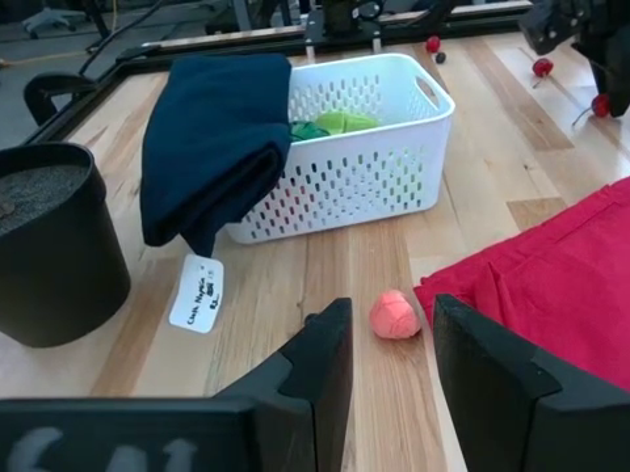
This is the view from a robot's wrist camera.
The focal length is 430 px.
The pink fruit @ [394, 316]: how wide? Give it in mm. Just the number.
29
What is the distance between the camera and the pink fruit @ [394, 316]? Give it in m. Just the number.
0.255
